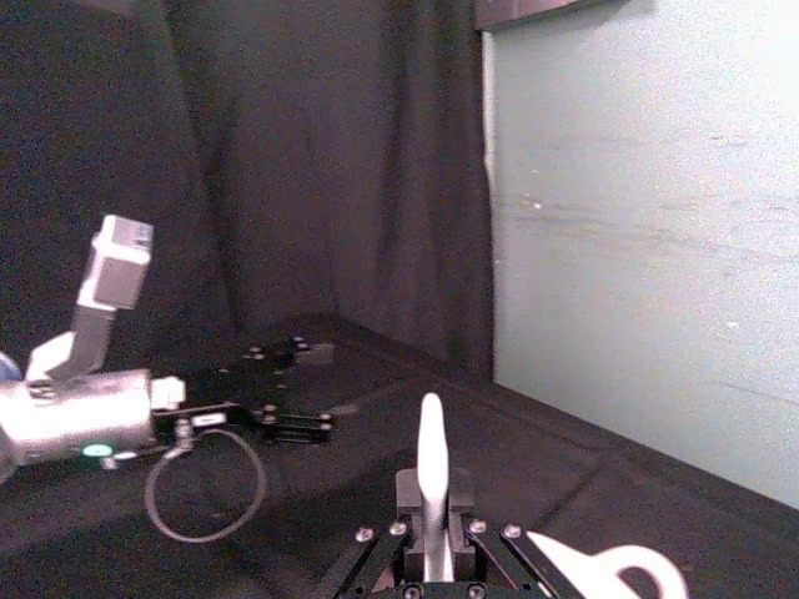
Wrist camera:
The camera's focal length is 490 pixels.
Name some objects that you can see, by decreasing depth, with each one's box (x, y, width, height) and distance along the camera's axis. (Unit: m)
- white handled object: [527, 532, 162, 67], 0.277 m
- white handled object: [417, 393, 37, 189], 0.133 m

